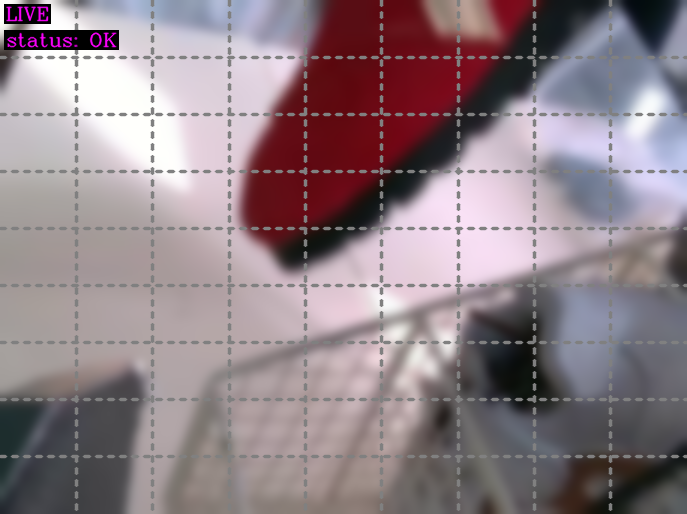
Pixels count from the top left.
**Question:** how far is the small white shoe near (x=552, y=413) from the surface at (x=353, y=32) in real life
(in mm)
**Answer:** 118

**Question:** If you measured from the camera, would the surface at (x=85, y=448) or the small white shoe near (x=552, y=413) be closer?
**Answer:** surface at (x=85, y=448)

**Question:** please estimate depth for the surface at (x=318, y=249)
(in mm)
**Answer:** 194

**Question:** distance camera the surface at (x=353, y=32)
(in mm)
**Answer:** 174

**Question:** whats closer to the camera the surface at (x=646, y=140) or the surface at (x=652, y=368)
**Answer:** surface at (x=652, y=368)

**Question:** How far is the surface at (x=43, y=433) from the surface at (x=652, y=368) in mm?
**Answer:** 188

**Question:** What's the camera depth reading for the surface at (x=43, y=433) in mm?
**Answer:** 73

